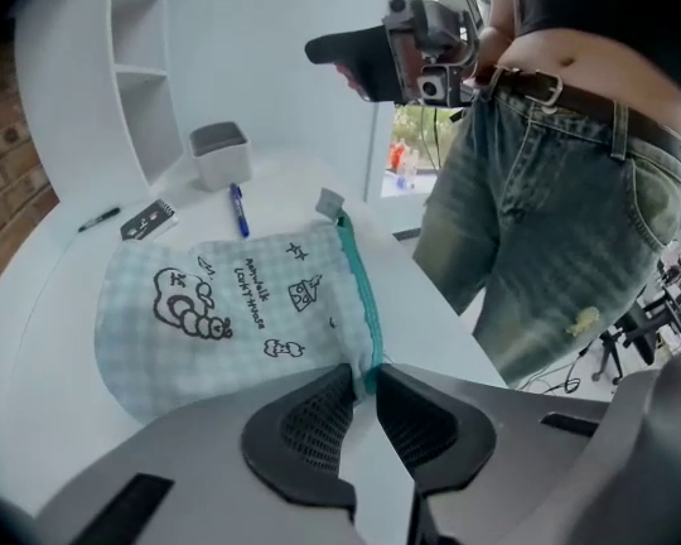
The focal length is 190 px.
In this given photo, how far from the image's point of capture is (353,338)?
0.367 feet

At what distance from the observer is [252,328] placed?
12.3 centimetres

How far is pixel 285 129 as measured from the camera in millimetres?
616

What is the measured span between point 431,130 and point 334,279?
1.573 metres

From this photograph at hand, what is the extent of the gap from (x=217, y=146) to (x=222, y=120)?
0.460 m

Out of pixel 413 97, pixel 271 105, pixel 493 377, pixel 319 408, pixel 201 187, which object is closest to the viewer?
pixel 319 408

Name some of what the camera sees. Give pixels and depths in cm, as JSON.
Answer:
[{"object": "zipper pouch", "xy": [228, 314], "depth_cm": 12.3}]

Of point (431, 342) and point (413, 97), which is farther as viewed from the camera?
point (413, 97)

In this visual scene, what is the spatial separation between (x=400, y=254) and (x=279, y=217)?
0.475ft

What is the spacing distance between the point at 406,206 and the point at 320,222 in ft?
3.667

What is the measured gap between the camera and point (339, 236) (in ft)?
0.552

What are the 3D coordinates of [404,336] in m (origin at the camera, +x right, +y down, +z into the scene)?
(0.046, 0.047, 0.130)

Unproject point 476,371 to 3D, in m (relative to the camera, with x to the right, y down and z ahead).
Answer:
(0.096, 0.073, 0.109)

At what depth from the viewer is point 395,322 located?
0.137 metres

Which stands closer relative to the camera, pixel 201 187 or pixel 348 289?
pixel 348 289

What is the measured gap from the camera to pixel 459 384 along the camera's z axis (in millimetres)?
67

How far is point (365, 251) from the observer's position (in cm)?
18.5

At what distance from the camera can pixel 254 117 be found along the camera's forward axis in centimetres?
54.1
